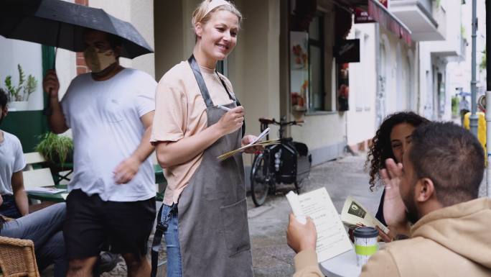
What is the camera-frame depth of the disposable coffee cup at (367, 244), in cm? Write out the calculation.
Opposite edges: (357, 227), (362, 266)
Real size parallel to the image plane ≈ 13.8 cm
Size in pixels = √((362 - 357)² + (266 - 227)²) = 39 px
Focal length ≈ 580 px
Depth = focal length × real size / size in pixels = 580 × 13.8 / 39 = 205.2 cm
